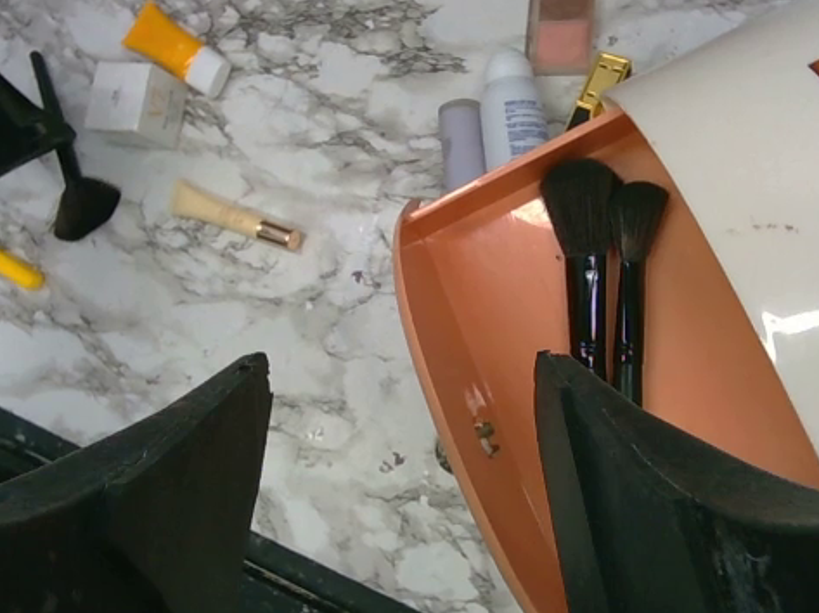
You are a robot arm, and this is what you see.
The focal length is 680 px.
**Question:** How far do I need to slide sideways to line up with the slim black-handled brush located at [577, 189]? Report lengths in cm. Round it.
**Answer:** right by 6

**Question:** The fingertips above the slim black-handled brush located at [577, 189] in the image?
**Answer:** no

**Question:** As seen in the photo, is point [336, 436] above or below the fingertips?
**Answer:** below

